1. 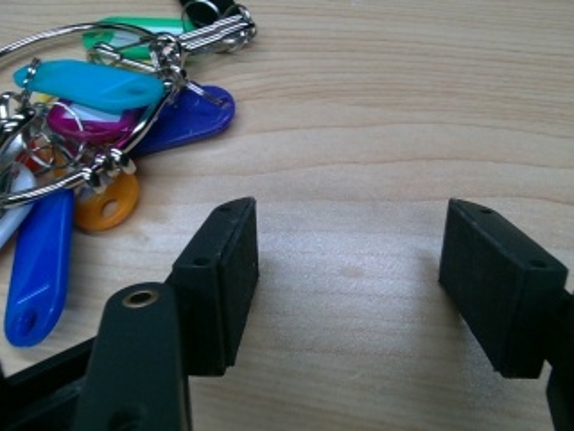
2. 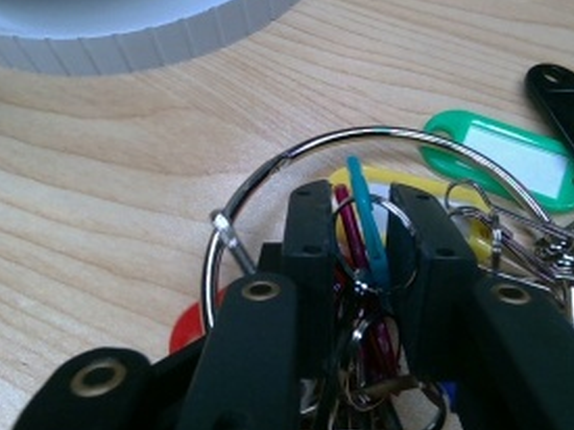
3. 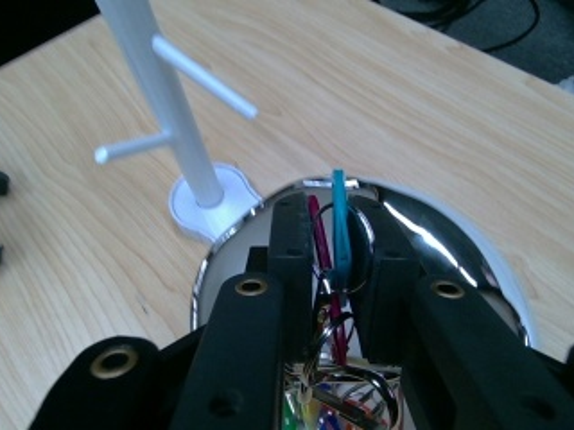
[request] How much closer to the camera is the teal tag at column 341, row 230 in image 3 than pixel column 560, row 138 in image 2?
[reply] 2.8 centimetres.
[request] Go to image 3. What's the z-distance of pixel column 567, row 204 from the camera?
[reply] 25.9 centimetres.
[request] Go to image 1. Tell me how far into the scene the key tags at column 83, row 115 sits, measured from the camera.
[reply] 11.2 centimetres.
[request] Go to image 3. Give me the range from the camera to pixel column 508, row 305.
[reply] 10.6 centimetres.
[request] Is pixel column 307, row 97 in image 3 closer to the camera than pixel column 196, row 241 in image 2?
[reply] Nope.
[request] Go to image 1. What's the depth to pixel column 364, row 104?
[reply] 13.9 centimetres.
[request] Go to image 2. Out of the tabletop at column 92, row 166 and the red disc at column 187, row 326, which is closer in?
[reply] The red disc.
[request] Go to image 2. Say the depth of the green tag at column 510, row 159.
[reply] 12.1 centimetres.
